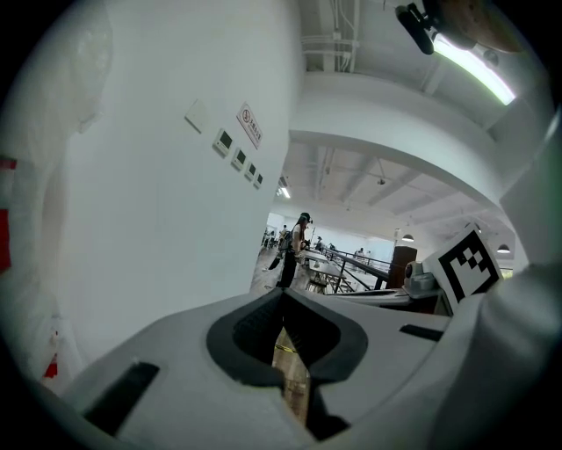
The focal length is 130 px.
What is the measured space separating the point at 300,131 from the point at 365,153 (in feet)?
2.301

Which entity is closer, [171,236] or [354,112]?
[171,236]

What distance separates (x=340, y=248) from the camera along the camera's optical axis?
172.14 inches

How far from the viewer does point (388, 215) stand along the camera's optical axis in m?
3.850

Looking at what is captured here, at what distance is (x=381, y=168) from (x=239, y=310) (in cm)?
363.8

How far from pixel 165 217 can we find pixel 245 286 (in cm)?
91.5

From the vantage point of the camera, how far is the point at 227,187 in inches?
22.99

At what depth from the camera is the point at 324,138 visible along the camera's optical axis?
114.5cm

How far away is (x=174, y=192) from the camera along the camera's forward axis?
13.26 inches

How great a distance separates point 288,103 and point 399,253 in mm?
1648

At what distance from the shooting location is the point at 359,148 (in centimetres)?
109.9

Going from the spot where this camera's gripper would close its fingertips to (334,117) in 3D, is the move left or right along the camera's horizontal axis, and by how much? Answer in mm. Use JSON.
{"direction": "right", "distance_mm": 540}

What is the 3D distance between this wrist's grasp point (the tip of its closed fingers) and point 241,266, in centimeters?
88.9

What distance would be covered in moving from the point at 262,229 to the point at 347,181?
3378mm

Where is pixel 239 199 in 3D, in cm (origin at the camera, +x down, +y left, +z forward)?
(-13.8, 22.4, 70.0)

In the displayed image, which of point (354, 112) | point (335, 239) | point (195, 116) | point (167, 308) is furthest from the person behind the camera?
point (335, 239)

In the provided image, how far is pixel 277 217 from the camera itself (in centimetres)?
460.1

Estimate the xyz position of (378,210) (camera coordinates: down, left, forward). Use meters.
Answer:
(-0.484, -3.392, 3.996)

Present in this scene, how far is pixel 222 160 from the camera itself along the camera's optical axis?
50.0 centimetres

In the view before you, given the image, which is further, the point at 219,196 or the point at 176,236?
the point at 219,196

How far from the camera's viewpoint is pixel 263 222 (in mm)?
1152

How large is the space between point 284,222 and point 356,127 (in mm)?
3730

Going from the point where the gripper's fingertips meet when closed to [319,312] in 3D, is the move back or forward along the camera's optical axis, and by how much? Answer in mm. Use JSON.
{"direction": "back", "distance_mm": 40}

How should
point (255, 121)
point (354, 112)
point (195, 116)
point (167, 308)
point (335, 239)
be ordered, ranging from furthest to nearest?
point (335, 239) > point (354, 112) > point (255, 121) > point (167, 308) > point (195, 116)

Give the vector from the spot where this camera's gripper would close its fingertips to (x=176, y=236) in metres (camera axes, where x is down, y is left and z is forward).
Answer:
(-0.012, 0.356, 0.266)

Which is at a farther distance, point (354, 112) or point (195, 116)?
point (354, 112)

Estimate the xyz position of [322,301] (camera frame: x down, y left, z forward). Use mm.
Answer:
(55, -30, 83)
